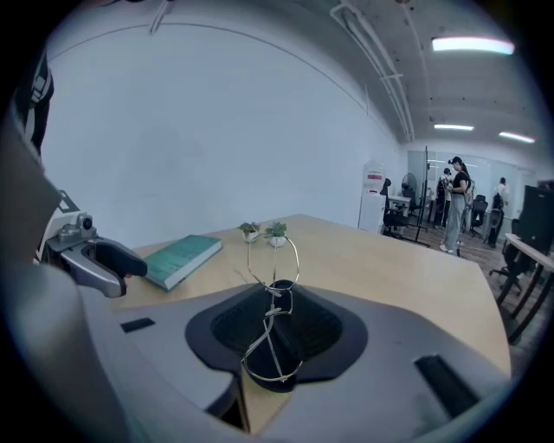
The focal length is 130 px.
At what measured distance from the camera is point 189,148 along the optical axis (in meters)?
0.52

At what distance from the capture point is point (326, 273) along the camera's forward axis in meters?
0.31

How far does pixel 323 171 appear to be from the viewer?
109.6cm

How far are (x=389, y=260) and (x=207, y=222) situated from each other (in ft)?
2.62

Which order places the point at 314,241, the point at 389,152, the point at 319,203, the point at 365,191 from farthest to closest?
the point at 389,152 > the point at 365,191 > the point at 319,203 > the point at 314,241

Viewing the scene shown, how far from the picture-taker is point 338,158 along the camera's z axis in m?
1.20

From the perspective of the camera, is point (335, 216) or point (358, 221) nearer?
point (335, 216)

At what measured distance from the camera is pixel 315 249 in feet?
1.42

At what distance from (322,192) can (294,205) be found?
13.94 inches

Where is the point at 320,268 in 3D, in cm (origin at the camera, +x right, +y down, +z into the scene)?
(11.7, 13.8, 33.0)

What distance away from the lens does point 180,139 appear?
19.16 inches

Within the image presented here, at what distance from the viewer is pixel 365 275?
0.924 ft

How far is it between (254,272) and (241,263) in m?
0.06

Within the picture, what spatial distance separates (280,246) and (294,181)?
0.61m

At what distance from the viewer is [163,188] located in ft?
1.61

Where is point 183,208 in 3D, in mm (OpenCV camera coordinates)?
(-464, -44, 564)

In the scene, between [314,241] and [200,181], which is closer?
[314,241]

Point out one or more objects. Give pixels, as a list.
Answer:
- wire glasses (274, 292)
- people (455, 204)
